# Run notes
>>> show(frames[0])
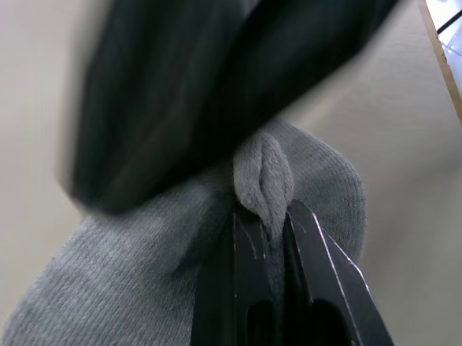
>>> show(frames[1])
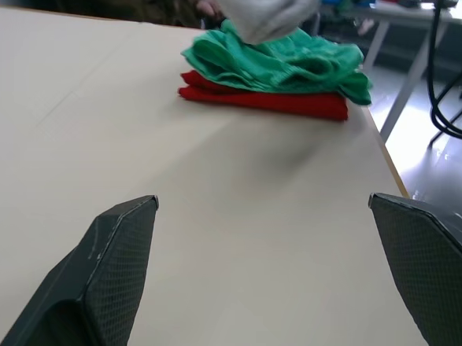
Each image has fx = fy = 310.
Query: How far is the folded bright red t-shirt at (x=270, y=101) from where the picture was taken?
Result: 36.0 cm.
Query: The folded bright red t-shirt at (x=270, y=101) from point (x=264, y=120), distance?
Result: 3.5 cm.
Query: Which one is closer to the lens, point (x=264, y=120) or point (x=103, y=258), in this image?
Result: Point (x=103, y=258).
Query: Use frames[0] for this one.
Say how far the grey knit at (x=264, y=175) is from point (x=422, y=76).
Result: 12.1 cm.
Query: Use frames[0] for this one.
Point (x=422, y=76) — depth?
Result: 15.6 cm.
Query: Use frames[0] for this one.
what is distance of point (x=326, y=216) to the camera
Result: 9.1 cm.
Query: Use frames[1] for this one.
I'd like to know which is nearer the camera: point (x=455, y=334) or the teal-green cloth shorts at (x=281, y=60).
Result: Point (x=455, y=334).
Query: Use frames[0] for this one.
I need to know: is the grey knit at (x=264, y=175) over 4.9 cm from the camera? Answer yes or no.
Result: Yes.
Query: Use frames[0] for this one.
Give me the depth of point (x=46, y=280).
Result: 7.1 cm.
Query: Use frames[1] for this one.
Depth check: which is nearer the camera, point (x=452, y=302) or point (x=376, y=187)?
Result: Point (x=452, y=302).
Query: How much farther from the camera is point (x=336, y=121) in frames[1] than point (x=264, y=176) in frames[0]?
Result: 26.6 cm.
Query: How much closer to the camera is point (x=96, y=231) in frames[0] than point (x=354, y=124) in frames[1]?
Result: 27.7 cm.
